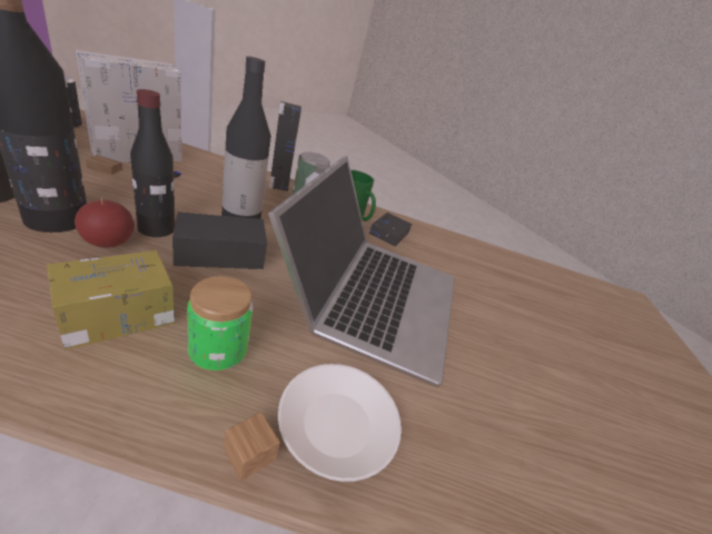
camera range to the spot at (111,310) (mm) = 426
the spot at (88,165) vs the spot at (195,363) nearer camera = spot at (195,363)
measured depth of the plate at (339,422) (mm) = 436
the block at (104,165) depth value (mm) = 747
the box at (391,228) camera depth (mm) = 829
the spot at (38,172) depth estimate (mm) = 518
the spot at (8,28) depth estimate (mm) = 437
farther object (the spot at (335,172) | the spot at (41,278)) = spot at (335,172)
